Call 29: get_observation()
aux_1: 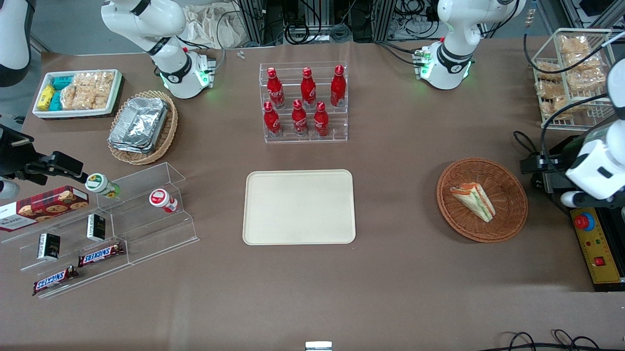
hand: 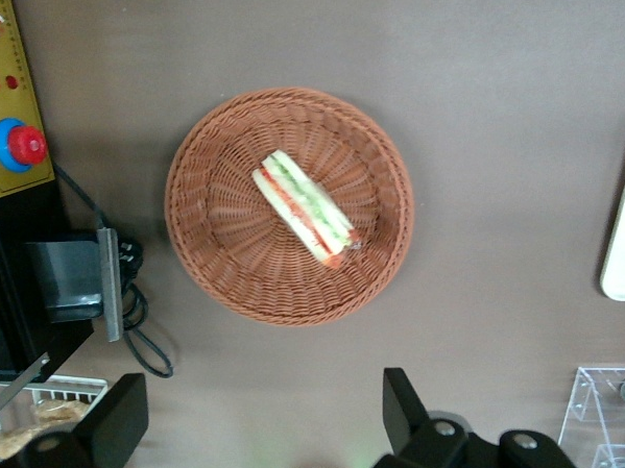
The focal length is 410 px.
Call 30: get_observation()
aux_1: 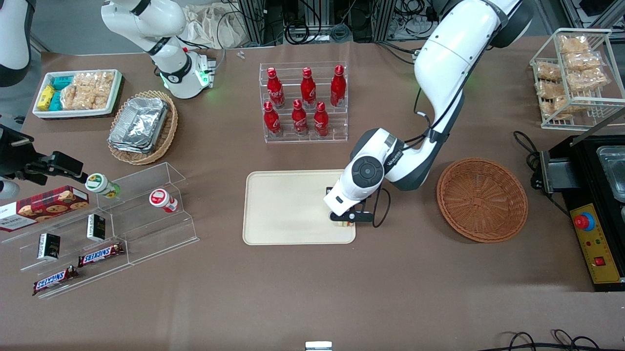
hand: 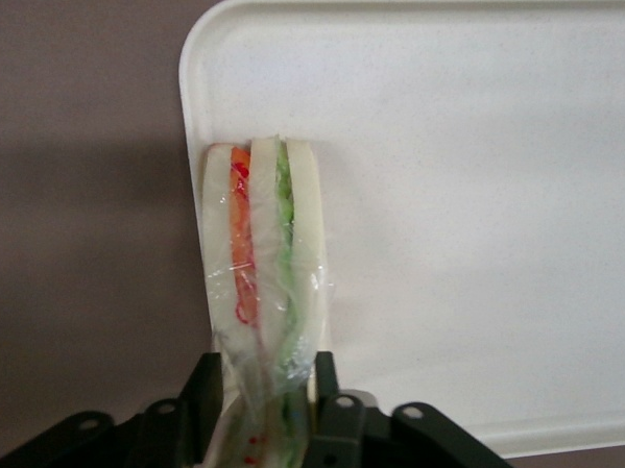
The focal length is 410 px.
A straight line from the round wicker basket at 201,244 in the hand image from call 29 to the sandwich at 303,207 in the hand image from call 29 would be 16 cm long.
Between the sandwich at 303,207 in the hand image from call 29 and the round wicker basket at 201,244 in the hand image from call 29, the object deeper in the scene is the round wicker basket.
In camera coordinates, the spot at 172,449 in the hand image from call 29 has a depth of 70 cm.
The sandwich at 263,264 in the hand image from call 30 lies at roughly 15 cm from the camera.
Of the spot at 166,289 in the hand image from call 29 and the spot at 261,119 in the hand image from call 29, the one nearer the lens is the spot at 261,119 in the hand image from call 29.
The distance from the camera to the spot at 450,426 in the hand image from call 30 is 10 cm.
